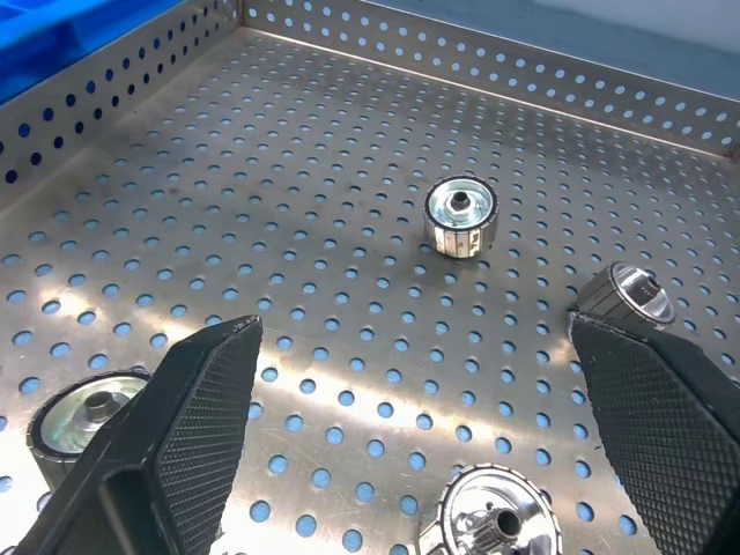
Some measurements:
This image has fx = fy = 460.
1. Does the metal roller at x=460, y=205 fit in 20 mm of space side to side? (Y/N)
N
